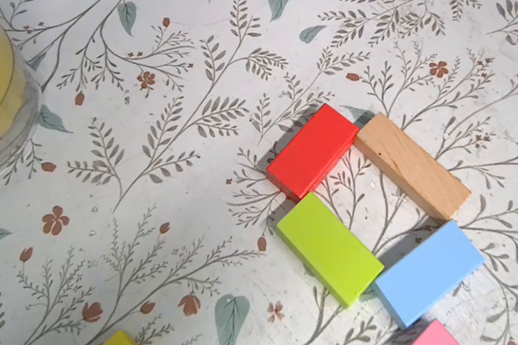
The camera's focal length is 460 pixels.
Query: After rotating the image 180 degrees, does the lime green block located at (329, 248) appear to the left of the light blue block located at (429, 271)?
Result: no
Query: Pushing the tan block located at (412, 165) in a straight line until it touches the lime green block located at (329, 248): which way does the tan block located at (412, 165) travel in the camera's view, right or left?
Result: left
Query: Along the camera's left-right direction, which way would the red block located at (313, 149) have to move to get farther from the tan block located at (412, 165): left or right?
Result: left
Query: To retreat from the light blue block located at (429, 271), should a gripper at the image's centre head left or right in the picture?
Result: left
